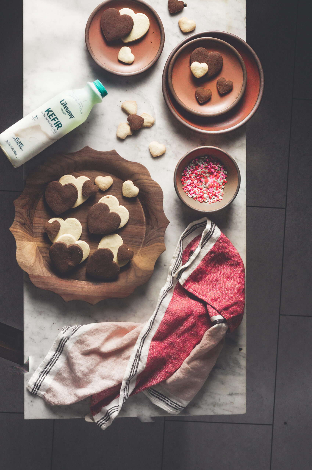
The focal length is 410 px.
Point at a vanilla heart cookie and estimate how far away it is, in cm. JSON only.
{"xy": [80, 187], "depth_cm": 87.4}
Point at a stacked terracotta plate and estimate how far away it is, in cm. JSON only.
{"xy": [218, 103], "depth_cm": 89.2}
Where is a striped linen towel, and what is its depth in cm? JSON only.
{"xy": [155, 341], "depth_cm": 87.3}
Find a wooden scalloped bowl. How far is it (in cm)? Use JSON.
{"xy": [131, 234], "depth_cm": 89.8}
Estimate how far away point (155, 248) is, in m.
0.88
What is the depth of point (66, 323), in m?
0.90
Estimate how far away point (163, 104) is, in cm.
90.3
